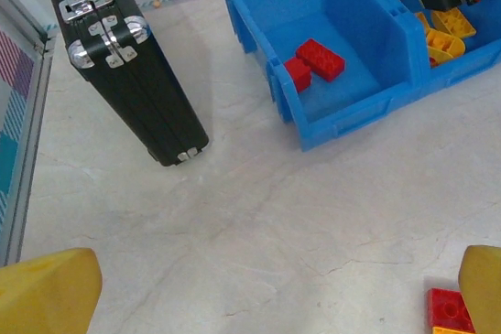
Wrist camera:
**If you faced the camera, which of your ears, left or right, would be nearer to the red lego near (327,65)?
(A) right
(B) left**
B

**Would someone who claims the black case near (113,48) lies right of the image centre be mistaken?
(A) no
(B) yes**
B

